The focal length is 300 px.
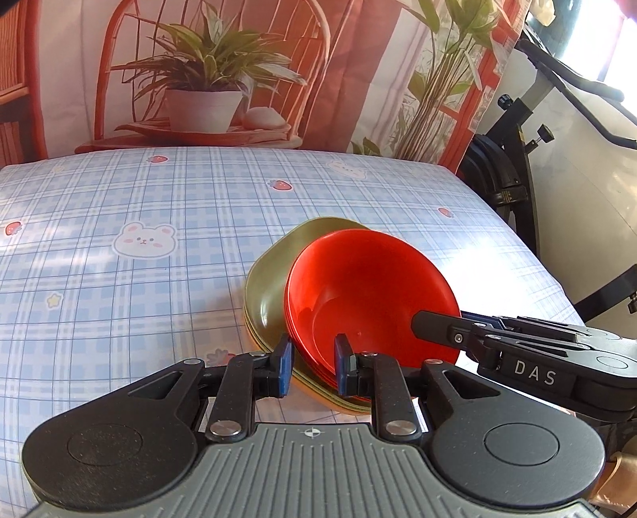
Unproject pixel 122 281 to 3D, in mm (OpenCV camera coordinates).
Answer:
(-166, 10, 223)

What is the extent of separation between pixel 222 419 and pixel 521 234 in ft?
3.074

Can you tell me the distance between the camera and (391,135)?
0.655 m

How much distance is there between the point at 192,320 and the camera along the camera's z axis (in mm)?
221

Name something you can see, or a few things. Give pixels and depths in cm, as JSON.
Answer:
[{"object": "table", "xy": [120, 223], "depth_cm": 26.5}, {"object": "exercise bike", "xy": [518, 159], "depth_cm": 69.0}]

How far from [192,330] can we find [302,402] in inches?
3.92

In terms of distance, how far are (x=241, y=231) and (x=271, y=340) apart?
152mm

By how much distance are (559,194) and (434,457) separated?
1193 mm

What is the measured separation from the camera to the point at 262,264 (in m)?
0.215

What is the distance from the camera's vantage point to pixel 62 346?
0.543 ft

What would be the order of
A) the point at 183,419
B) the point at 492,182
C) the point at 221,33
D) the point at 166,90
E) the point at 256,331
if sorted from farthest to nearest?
the point at 492,182
the point at 166,90
the point at 221,33
the point at 256,331
the point at 183,419

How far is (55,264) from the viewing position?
208 millimetres

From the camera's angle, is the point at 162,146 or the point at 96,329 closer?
the point at 96,329

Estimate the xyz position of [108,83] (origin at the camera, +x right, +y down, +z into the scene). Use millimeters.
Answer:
(-347, -317, 342)

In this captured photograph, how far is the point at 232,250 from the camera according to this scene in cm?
28.1

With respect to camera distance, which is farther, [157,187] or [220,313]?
[157,187]

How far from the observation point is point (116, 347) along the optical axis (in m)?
0.184

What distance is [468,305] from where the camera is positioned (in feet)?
1.039
